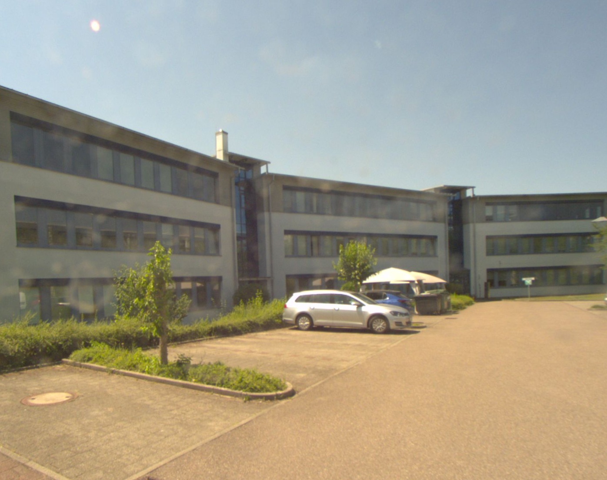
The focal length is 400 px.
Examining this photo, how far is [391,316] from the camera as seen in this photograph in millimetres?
13316

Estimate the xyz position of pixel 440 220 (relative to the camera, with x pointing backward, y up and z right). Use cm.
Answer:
(-3981, 150, 1209)

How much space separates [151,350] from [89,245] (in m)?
9.28

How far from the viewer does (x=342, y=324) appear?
13732 millimetres

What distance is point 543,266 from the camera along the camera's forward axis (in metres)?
43.2

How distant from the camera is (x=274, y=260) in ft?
92.3

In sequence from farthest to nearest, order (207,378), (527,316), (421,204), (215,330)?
(421,204) → (527,316) → (215,330) → (207,378)

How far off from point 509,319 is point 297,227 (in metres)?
14.9

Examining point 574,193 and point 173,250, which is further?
point 574,193

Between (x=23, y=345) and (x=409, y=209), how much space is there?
34177 millimetres

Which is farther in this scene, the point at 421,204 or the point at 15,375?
the point at 421,204

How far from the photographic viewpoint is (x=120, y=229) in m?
18.0

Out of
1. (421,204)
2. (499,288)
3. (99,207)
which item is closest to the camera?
(99,207)

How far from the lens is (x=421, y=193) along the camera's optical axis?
37517 mm

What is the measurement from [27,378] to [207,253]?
17.0 m

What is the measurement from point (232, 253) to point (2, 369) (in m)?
19.0

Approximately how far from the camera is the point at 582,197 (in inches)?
1764

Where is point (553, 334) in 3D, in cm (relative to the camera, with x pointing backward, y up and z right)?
(-1363, -307, 766)

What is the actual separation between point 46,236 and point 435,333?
50.5 feet

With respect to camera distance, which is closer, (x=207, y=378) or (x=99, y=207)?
(x=207, y=378)

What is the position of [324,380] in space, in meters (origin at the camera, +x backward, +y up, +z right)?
(-7.14, -2.59, 0.34)

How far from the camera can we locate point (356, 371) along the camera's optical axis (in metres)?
8.01

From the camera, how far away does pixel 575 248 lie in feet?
146
